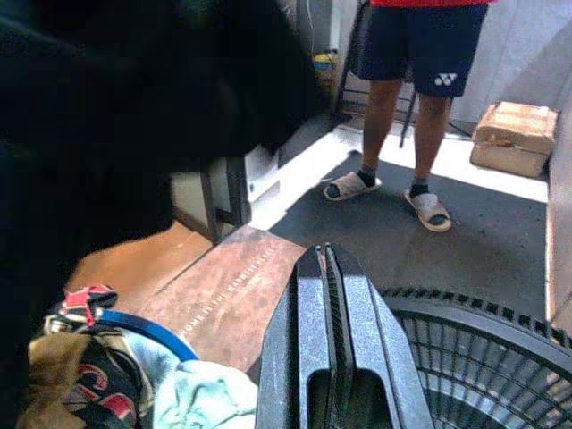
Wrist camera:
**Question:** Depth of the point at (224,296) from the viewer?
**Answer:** 98.8 cm from the camera.

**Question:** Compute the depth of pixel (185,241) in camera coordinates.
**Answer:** I'd estimate 116.9 cm.

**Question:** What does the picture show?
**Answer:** A gripper points toward a doorway area with a basket of fabric items on the left and a person in shorts and slides standing beyond it.

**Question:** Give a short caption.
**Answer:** A gripper near a basket of laundry, with a person standing in the sunlight.

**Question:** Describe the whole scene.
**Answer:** A person in dark shorts, a red top, dark socks and light slide sandals stands on a grey floor in bright sunlight, with a cardboard box behind them to the right. In the foreground are a dark gripper, a black slatted or wire-like round object, and a blue-rimmed container full of clothes or fabric. A brown mat with white lettering lies near the doorway, and a dark blurry shape covers the upper left.

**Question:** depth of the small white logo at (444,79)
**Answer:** Looks like 104.6 cm.

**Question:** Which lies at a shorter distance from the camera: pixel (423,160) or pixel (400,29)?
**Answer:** The nearer one is pixel (400,29).

